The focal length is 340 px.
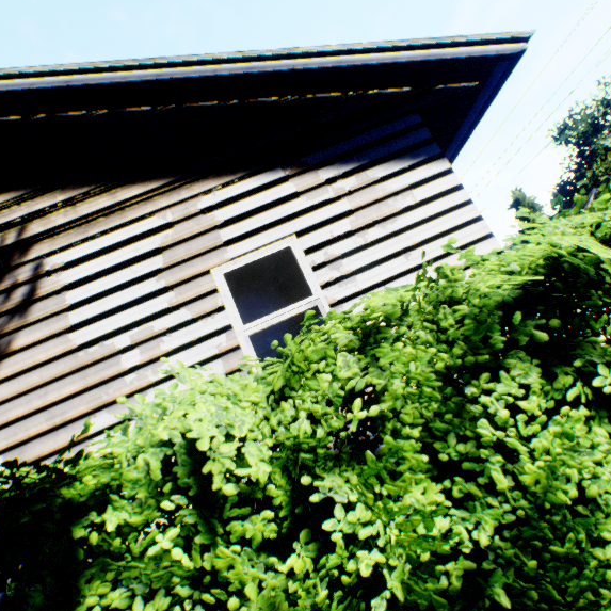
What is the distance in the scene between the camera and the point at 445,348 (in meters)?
2.03

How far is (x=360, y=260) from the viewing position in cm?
384

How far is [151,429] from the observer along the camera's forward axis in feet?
6.75

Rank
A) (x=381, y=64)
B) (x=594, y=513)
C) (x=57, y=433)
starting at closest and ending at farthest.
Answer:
1. (x=594, y=513)
2. (x=57, y=433)
3. (x=381, y=64)

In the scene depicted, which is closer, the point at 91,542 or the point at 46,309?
the point at 91,542

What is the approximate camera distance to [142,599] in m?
1.67

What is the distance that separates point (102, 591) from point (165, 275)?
9.19 feet

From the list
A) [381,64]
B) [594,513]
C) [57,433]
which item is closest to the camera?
[594,513]

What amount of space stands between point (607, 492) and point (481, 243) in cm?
272

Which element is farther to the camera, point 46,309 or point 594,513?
point 46,309

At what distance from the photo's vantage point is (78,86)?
12.5 ft

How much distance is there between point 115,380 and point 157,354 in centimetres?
48

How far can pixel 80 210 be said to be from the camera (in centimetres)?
405

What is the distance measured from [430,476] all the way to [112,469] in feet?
5.66

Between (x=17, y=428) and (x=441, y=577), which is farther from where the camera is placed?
(x=17, y=428)

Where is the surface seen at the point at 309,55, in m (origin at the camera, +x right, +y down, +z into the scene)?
(0.05, -2.84, 3.77)

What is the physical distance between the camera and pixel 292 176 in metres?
4.08

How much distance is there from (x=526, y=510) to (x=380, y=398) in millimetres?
788

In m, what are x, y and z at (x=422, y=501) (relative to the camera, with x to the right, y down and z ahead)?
(0.62, 1.03, 1.83)

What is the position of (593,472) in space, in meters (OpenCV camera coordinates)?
(1.44, 0.83, 1.71)

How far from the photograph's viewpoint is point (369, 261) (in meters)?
3.83

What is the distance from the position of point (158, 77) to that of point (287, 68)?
1.46 meters

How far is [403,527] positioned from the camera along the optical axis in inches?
63.0
